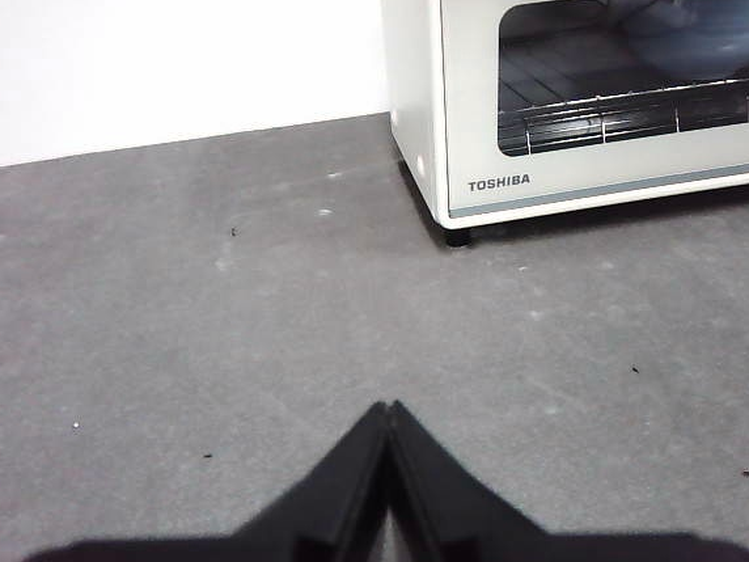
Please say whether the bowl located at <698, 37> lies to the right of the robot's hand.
Yes.
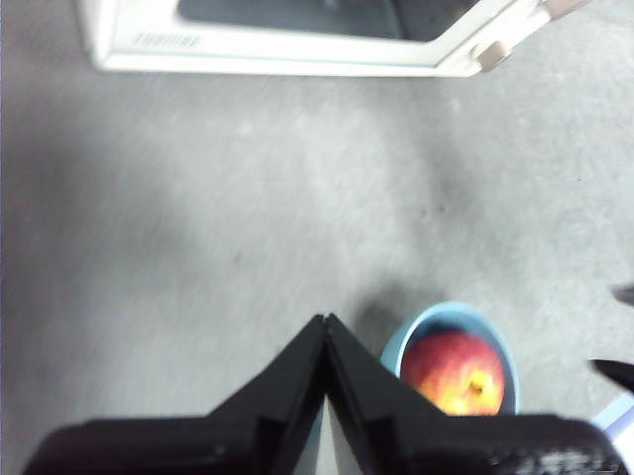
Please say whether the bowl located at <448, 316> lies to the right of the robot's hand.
Yes.
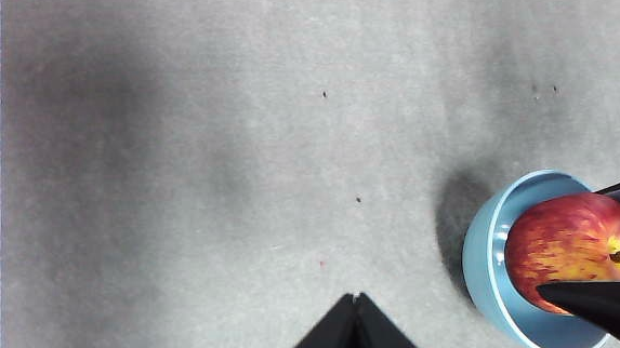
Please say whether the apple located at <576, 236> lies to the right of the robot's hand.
Yes.
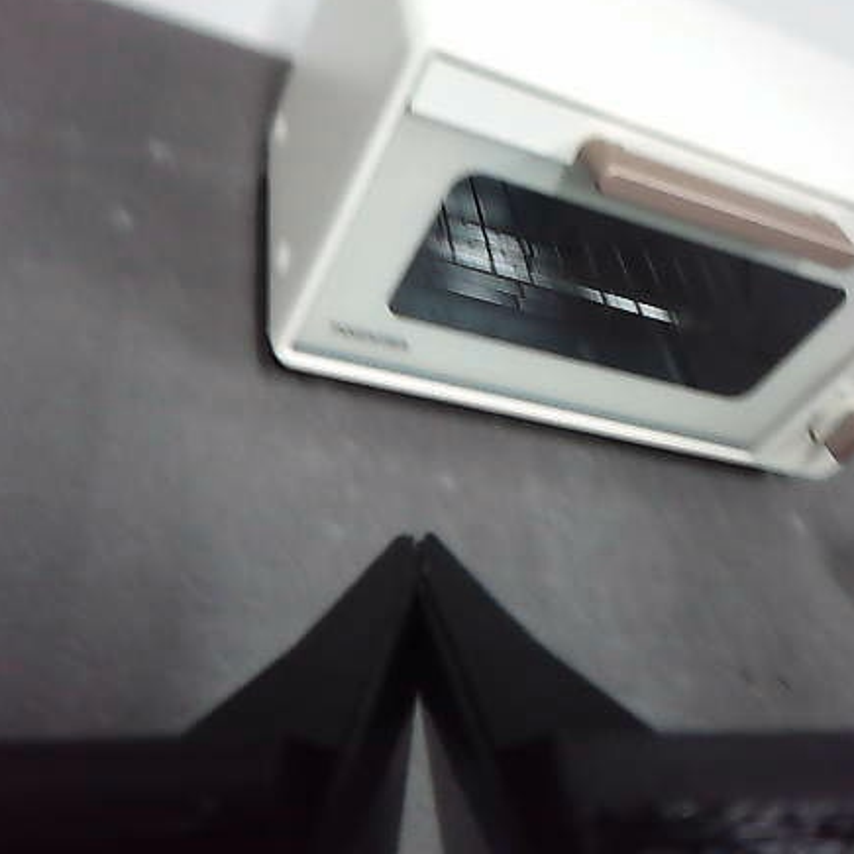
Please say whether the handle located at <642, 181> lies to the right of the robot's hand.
Yes.
